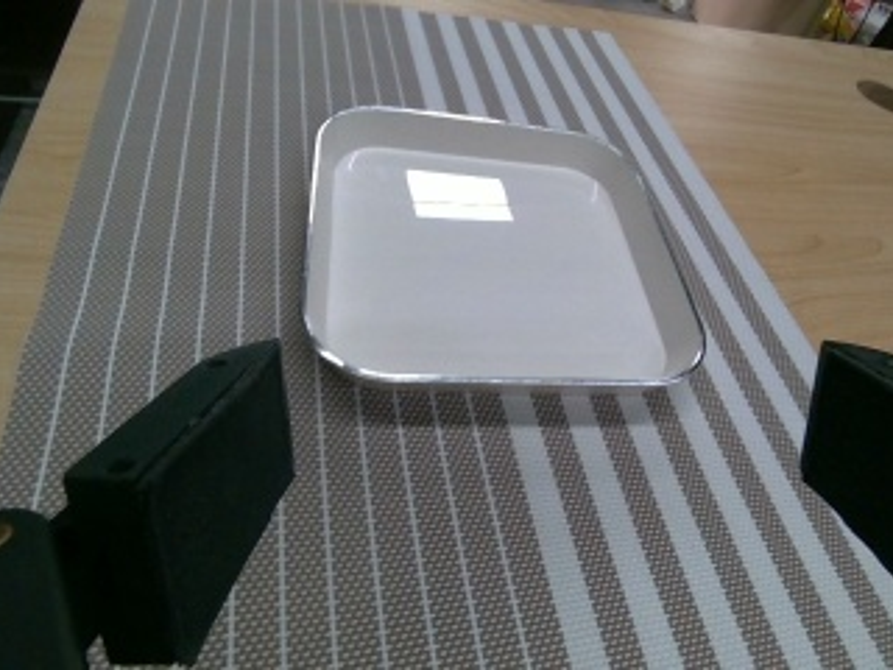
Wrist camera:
I need the width of the plate. Tell me briefly.

Approximately 156 mm.

How far is the striped placemat from me, looking through this camera? Tell me briefly.

Depth: 226 mm.

camera to the plate distance pls
Tell me briefly.

Looks like 257 mm.

Kindly provide the distance between the striped placemat at (168,252) and the plate at (495,263). Tell me briefly.

Best guess: 127 mm.

